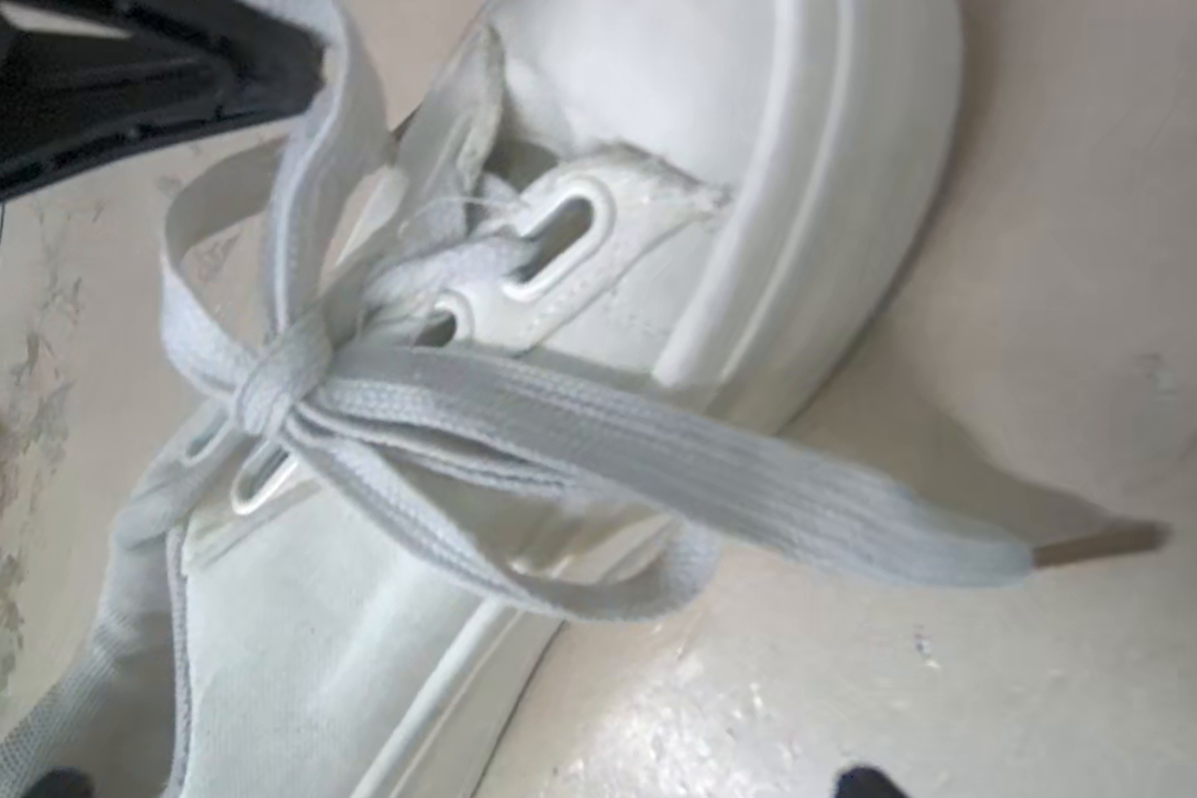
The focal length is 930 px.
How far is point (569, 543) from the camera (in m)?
0.165
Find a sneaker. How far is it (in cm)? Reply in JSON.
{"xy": [479, 455], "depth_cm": 15.1}
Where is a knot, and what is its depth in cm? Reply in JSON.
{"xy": [296, 358], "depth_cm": 15.8}
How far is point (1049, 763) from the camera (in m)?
0.141
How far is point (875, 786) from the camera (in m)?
0.089
